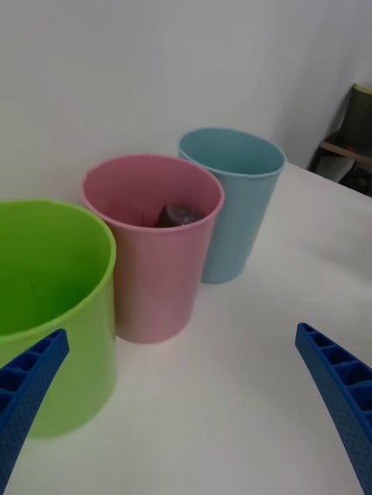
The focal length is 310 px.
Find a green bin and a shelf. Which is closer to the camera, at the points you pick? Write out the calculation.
Green bin: pixel (54, 309), depth ~ 39.7 cm
Shelf: pixel (349, 148), depth ~ 143.4 cm
Depths: 39.7 < 143.4
Closer to the camera: green bin
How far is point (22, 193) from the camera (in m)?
0.424
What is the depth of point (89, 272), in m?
0.347
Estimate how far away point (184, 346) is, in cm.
44.8
